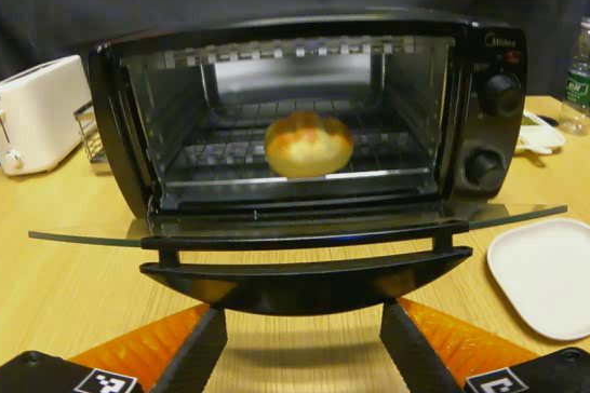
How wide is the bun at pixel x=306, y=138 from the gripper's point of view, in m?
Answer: 0.070
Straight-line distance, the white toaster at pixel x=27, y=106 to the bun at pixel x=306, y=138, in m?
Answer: 0.397
